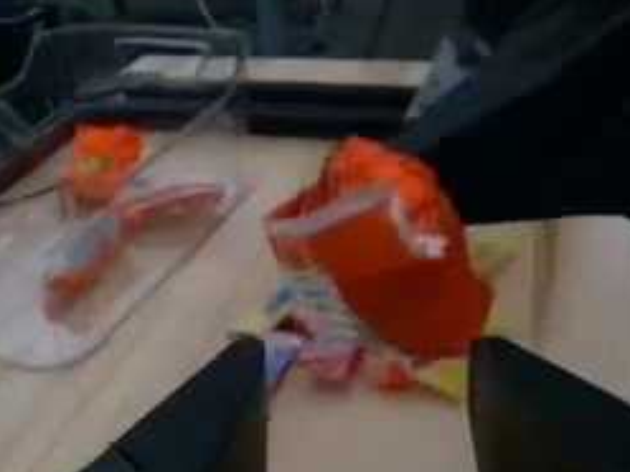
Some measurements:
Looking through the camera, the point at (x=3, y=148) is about 61.2 cm away.
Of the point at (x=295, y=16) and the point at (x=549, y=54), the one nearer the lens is the point at (x=549, y=54).
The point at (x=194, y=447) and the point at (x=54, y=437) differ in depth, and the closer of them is the point at (x=194, y=447).
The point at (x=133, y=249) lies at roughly 51.4 cm from the camera.
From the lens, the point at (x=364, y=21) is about 354.3 cm away.
